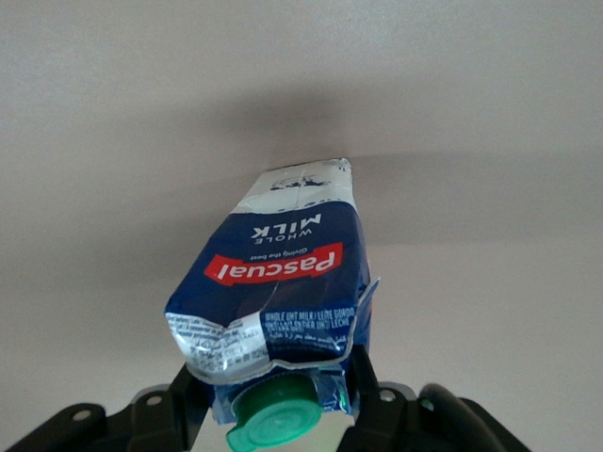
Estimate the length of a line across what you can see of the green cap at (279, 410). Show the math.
Actual span ≈ 3.2 cm
Opposite edges: (230, 429), (317, 396)
Apparent span = sqrt((317 - 230)^2 + (429 - 396)^2) = 93 px
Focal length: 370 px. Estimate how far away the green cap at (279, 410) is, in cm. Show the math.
Depth = focal length * actual span / apparent span = 370 * 3.2 / 93 = 12.7 cm
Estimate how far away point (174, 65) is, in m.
0.275
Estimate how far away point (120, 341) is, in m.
0.407
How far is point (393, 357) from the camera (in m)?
0.382
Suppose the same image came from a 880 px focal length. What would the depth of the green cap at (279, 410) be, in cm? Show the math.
Depth = focal length * actual span / apparent span = 880 * 3.2 / 93 = 30.3 cm
